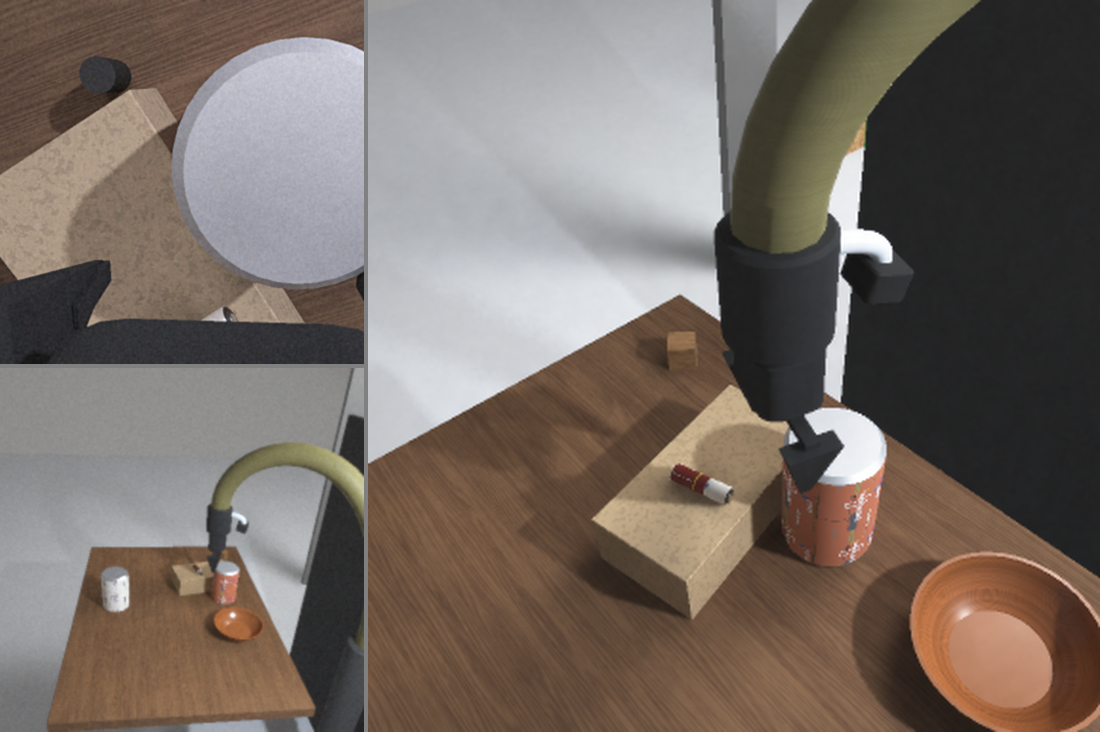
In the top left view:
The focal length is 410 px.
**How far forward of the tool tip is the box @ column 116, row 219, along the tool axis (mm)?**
Approx. 46 mm

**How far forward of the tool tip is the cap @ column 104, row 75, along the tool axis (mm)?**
Approx. 72 mm

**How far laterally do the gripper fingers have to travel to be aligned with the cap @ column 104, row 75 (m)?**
0.061 m to the left

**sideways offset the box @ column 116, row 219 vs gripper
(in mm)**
52 mm to the left

